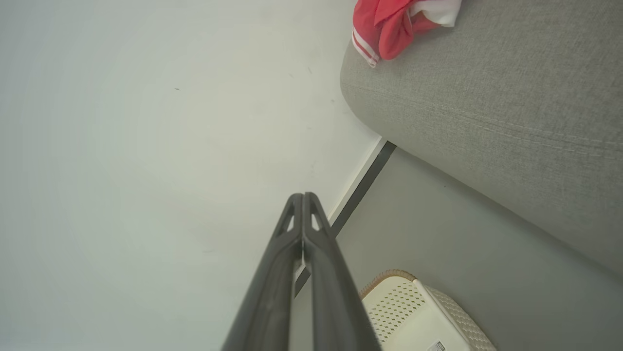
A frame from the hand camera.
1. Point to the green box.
No green box in this image.
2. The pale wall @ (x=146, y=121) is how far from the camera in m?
0.50
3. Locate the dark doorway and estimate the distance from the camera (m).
Not found.
